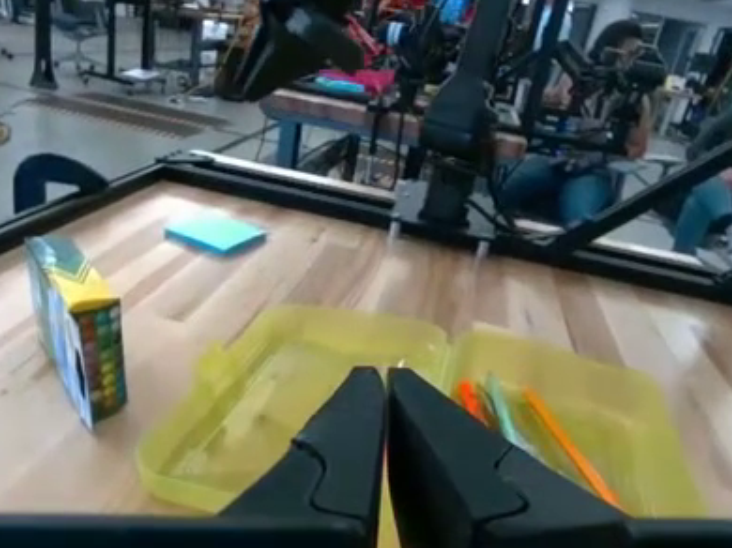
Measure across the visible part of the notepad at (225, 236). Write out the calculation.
Real span ≈ 8.8 cm
Edge pixels: (174, 223), (256, 244)
Span in pixels = sqrt((256 - 174)^2 + (244 - 223)^2) = 85 px
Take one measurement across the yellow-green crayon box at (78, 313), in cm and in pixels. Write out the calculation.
Real span ≈ 11.4 cm
Edge pixels: (59, 237), (104, 417)
Span in pixels = sqrt((104 - 59)^2 + (417 - 237)^2) = 186 px
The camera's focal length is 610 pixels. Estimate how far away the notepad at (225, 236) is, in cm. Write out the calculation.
Distance = focal length * real span / span in pixels = 610 * 8.8 / 85 = 63.2 cm
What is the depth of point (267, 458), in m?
0.344
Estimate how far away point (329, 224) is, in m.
0.718
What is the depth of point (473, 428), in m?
0.079
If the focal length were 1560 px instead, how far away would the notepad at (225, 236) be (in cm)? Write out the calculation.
Distance = focal length * real span / span in pixels = 1560 * 8.8 / 85 = 161.5 cm
